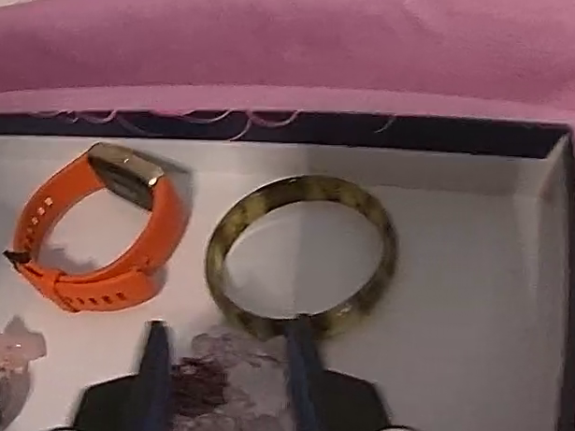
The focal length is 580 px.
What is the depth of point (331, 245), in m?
0.183
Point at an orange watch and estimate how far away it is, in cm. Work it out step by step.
Position in the image: (116, 167)
Opposite edges: (64, 309), (133, 151)
Size in the image = √((133 − 64)² + (309 − 151)²) = 172 px
True size ≈ 6.3 cm
Distance from the camera = focal length × true size / size in the image = 580 × 6.3 / 172 = 21.2 cm
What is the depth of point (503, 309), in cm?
14.8
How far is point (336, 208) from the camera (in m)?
0.192
